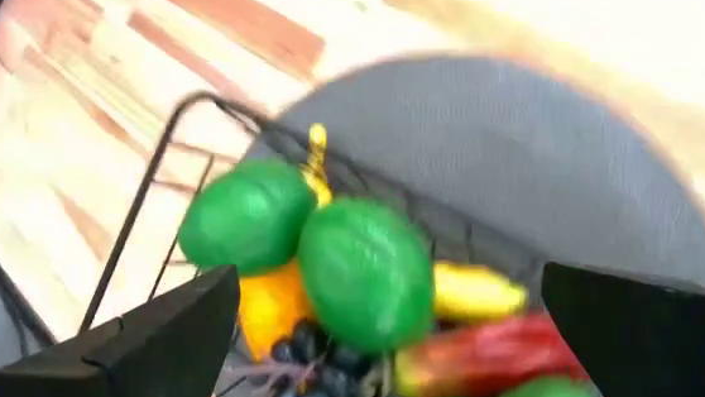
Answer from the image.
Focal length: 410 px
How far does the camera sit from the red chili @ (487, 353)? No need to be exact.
196 mm
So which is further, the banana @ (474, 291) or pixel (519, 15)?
pixel (519, 15)
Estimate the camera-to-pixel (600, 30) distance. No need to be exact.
257 mm
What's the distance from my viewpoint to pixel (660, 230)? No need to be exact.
235 mm
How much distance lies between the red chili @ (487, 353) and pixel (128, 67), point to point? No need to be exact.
424 mm
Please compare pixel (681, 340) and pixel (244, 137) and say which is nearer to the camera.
pixel (681, 340)
